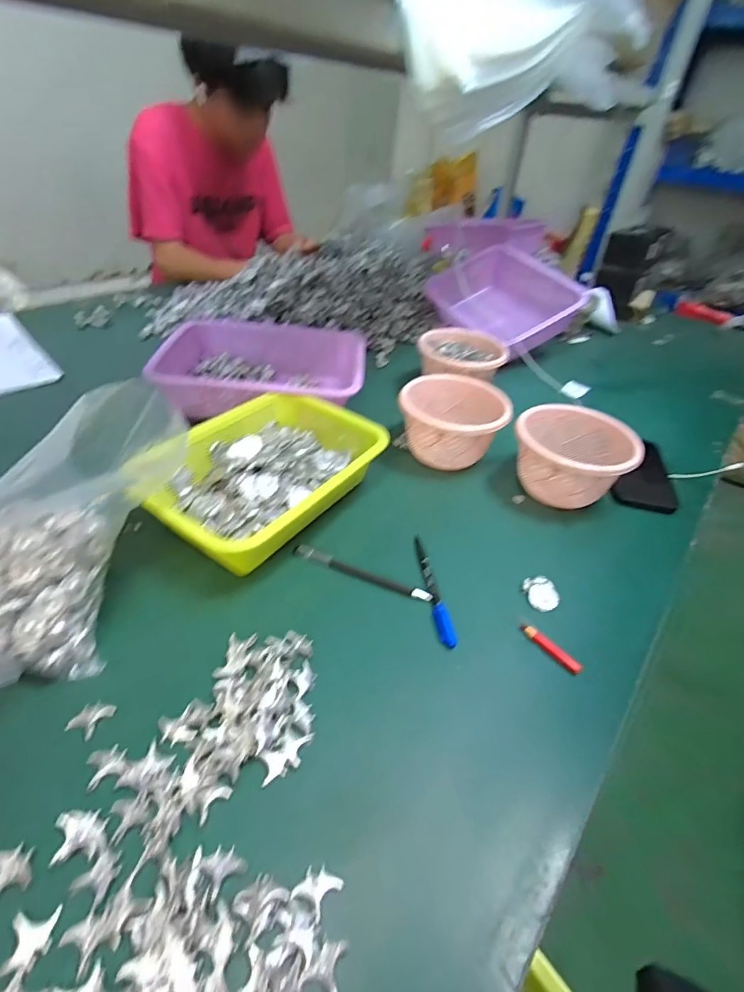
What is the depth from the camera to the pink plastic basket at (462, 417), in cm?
64.8
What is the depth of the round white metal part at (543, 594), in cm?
47.7
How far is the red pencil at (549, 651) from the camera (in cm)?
43.2
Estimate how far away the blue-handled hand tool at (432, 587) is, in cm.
47.4
